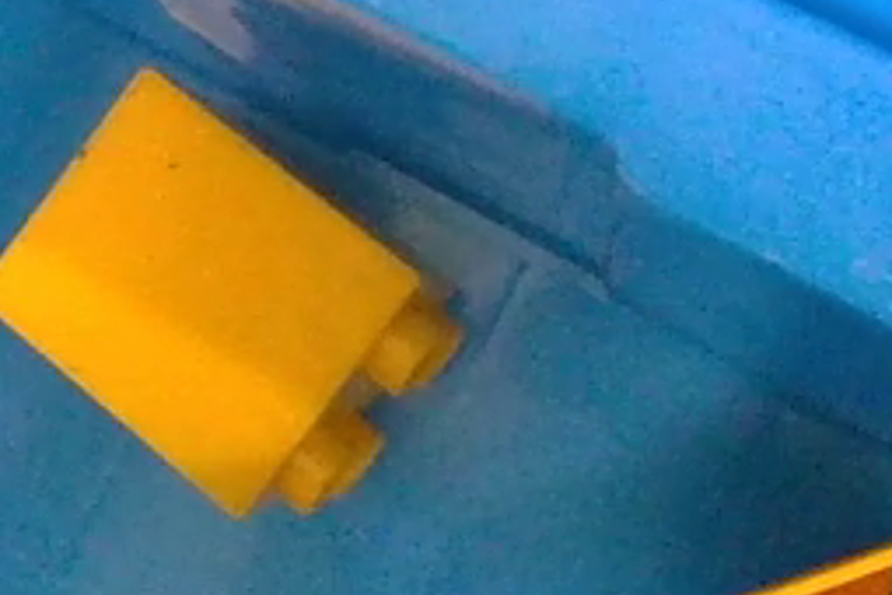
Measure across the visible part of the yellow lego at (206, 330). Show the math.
Actual span ≈ 3.1 cm
Opposite edges: (131, 429), (312, 193)
Span in pixels = √((312 - 131)² + (429 - 193)²) = 297 px
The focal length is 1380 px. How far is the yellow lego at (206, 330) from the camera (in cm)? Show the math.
Depth = focal length · actual span / span in pixels = 1380 · 3.1 / 297 = 14.4 cm
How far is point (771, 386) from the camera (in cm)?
15.9
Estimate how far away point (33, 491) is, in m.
0.177
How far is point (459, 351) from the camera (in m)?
0.168
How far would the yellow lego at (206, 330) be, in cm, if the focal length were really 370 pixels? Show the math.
Depth = focal length · actual span / span in pixels = 370 · 3.1 / 297 = 3.9 cm
